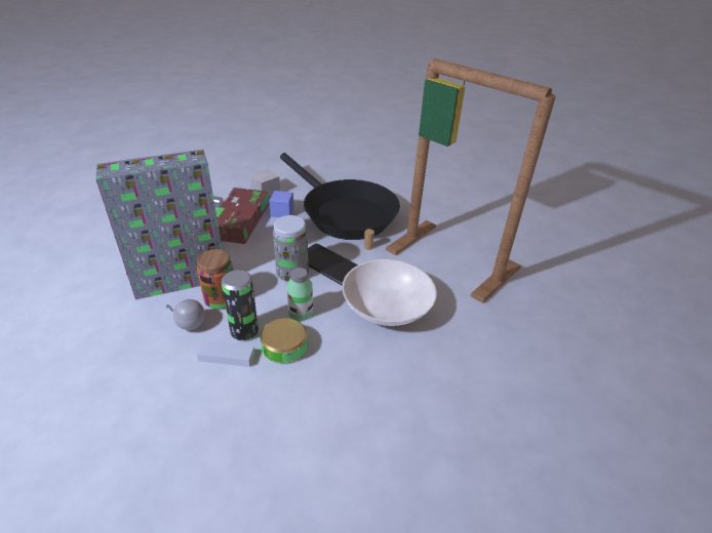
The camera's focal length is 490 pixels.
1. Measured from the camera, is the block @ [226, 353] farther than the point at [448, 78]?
No.
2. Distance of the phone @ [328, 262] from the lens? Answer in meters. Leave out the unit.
1.085
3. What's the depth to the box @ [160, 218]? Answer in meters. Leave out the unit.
0.895
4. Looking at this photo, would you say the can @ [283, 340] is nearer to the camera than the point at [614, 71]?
Yes.
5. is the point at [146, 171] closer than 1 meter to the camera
Yes.
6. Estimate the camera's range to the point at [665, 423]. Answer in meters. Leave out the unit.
0.809
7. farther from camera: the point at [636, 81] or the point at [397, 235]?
point at [636, 81]
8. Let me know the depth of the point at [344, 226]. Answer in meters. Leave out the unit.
1.208
